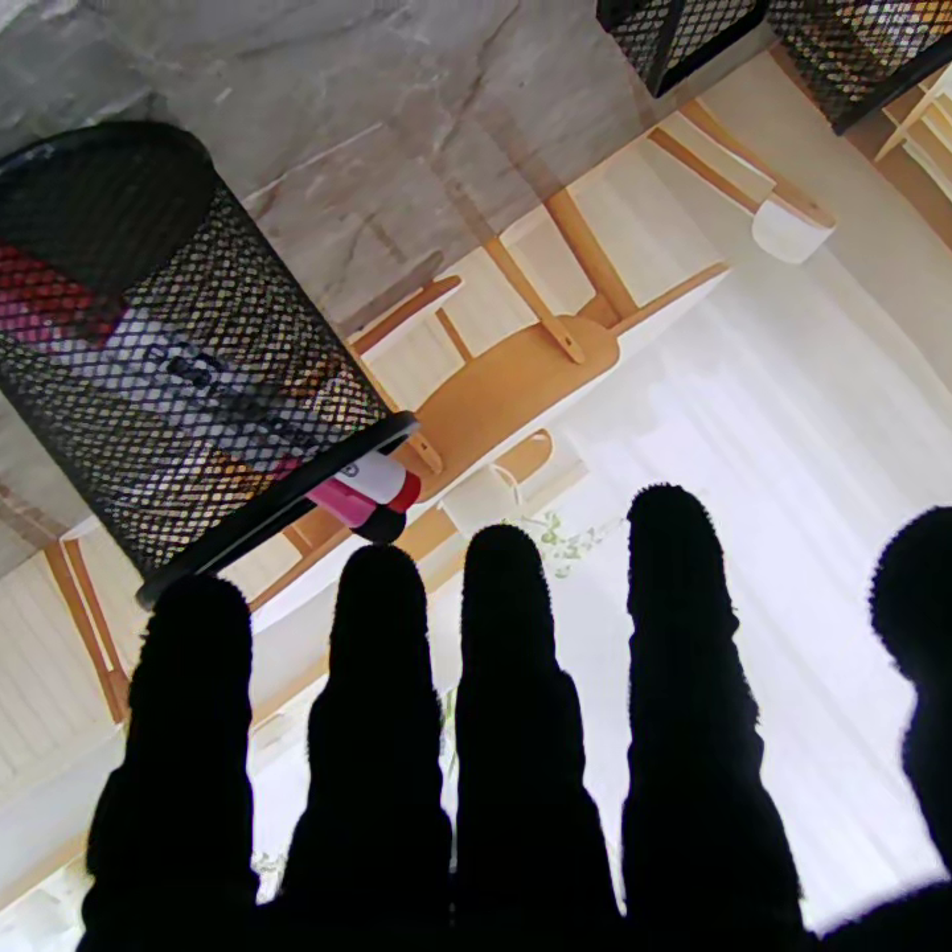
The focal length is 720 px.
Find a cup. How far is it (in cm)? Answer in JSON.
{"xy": [154, 343], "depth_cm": 17.9}
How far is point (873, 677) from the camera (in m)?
0.44
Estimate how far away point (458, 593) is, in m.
0.46
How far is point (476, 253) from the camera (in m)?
0.49
